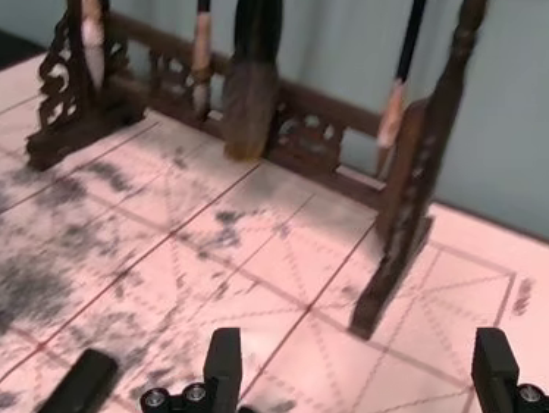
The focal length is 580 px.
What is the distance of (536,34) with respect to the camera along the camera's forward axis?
1.126 ft

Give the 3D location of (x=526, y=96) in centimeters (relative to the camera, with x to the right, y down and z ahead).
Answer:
(16.7, -7.3, 36.4)

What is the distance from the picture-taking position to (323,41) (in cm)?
42.6

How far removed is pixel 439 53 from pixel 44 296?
289 mm

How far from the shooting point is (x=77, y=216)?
0.395 meters

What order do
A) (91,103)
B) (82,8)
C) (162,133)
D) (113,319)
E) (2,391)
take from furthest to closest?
(162,133)
(91,103)
(82,8)
(113,319)
(2,391)

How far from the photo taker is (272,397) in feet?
0.995

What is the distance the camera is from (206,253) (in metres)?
0.380

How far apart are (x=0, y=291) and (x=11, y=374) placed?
56 mm

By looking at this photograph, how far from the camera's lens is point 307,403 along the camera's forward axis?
0.301 meters

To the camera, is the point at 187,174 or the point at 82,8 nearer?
the point at 82,8

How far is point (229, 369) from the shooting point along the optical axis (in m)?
0.150

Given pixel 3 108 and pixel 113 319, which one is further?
pixel 3 108

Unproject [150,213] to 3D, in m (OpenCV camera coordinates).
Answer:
(-0.083, 0.004, 0.404)

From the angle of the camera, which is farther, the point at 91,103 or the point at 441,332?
the point at 91,103

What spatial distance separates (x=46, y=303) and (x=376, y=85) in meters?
0.260

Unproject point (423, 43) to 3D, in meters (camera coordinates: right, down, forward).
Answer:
(0.103, -0.113, 0.384)

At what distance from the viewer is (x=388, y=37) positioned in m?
0.399

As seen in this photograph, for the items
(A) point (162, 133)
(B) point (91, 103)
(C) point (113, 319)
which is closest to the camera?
(C) point (113, 319)

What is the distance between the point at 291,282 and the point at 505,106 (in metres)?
0.186

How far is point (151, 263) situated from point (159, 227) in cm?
3.4

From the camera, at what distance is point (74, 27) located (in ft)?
1.251

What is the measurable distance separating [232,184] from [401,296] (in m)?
0.152
